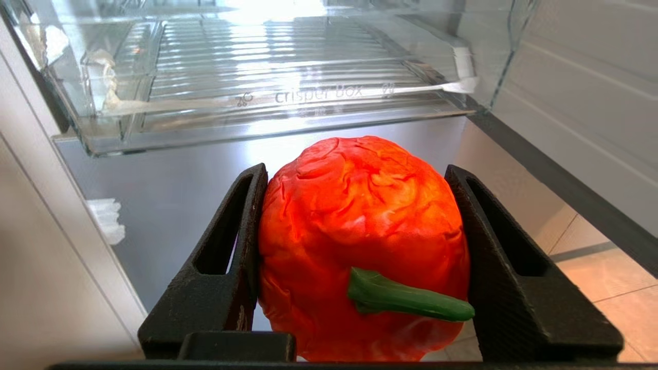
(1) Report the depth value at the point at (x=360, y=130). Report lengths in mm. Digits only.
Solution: 516
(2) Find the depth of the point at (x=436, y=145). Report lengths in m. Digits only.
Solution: 0.564
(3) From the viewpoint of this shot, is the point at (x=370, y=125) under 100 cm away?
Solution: Yes
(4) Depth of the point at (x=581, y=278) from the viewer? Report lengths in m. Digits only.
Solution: 1.198
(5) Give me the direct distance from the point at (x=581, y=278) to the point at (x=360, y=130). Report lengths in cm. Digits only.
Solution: 120.6
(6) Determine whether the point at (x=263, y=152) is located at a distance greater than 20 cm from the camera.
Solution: Yes
